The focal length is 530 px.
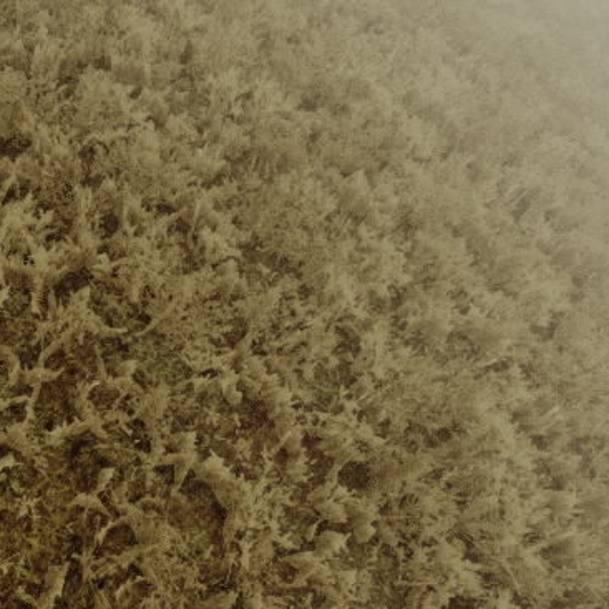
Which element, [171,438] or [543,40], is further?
[543,40]

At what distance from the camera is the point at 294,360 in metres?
4.09

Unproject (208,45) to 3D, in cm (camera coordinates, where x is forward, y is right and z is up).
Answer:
(505, -98, 266)

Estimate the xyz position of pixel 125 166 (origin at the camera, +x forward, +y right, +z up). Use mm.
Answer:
(4149, -1500, 1152)

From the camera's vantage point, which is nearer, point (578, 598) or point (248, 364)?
point (248, 364)

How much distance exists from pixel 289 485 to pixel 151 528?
1.15 m

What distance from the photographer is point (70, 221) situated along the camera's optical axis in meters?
3.88

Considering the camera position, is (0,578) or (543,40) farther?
(543,40)

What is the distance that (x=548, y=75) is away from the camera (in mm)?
8218

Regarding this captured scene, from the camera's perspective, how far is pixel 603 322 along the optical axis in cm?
595

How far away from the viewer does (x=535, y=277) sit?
213 inches

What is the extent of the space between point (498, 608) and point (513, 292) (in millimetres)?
3092

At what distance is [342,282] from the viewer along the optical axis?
4.25 metres

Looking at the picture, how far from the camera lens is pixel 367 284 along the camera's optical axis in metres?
4.43

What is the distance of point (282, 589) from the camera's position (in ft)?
11.9

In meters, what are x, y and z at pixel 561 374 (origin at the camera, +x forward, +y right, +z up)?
(5.41, 2.27, -0.57)

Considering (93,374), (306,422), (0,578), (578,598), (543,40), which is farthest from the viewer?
(543,40)

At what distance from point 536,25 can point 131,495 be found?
9.05 meters

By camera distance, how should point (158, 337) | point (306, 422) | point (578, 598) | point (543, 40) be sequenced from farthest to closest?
1. point (543, 40)
2. point (578, 598)
3. point (306, 422)
4. point (158, 337)

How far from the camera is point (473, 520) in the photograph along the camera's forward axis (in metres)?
4.51

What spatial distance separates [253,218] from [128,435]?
2.02m

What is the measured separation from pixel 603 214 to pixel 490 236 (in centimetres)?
177

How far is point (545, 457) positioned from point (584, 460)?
3.16ft
